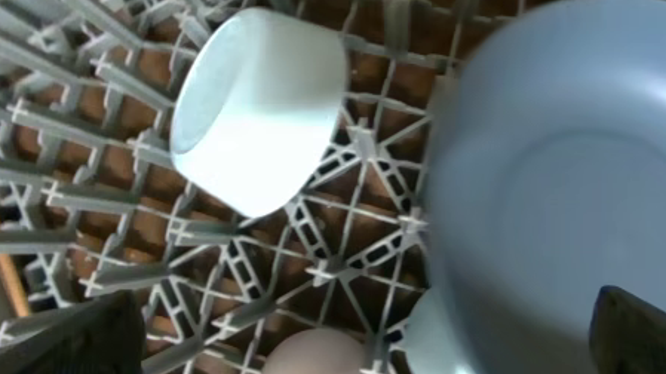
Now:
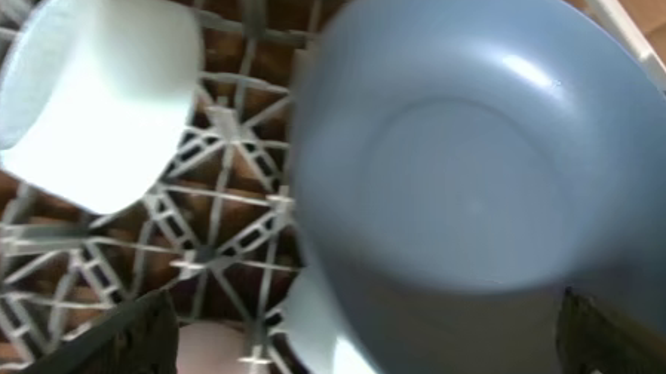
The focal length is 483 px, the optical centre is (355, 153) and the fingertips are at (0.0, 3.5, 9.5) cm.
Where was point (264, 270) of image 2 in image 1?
[389, 287]
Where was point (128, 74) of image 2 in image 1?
[284, 94]
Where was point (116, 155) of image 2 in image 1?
[268, 166]
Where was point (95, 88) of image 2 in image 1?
[256, 105]
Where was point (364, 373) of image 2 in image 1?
out of view
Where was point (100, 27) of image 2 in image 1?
[263, 51]
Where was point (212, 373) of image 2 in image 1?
out of view
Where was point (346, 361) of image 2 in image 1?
out of view
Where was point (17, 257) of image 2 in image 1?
[178, 246]
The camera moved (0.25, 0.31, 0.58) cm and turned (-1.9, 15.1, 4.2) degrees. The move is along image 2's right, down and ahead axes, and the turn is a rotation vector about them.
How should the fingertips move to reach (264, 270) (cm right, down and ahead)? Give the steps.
Same point in image 1: (389, 287)
Lens distortion: small
With the camera's turn undone = (389, 287) rotated by (1.9, -15.1, -4.2) degrees = (270, 273)
Shift in x = 270 - 264 = 6 px, too small to triangulate
Estimated depth: about 29.1 cm
Right of the camera = (x - centre x) * depth / focal length = (264 - 355) * 29.1 / 483 = -5.5 cm
Down from the camera = (y - centre y) * depth / focal length = (270 - 153) * 29.1 / 483 = 7.0 cm
Offset = (right, down, depth) - fingertips = (-5.5, 7.0, 29.1) - (0.0, 3.5, 9.5) = (-5.5, 3.5, 19.6) cm
Between the fingers? no
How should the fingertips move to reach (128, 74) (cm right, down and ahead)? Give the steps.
Same point in image 1: (284, 94)
Lens distortion: small, but there's too little parallax to triangulate reliably
Estimated depth: about 20.4 cm
Right of the camera = (x - centre x) * depth / focal length = (128 - 355) * 20.4 / 483 = -9.6 cm
Down from the camera = (y - centre y) * depth / focal length = (74 - 153) * 20.4 / 483 = -3.3 cm
Offset = (right, down, depth) - fingertips = (-9.6, -3.3, 20.4) - (0.0, 3.5, 9.5) = (-9.6, -6.8, 10.9) cm
Between the fingers? no
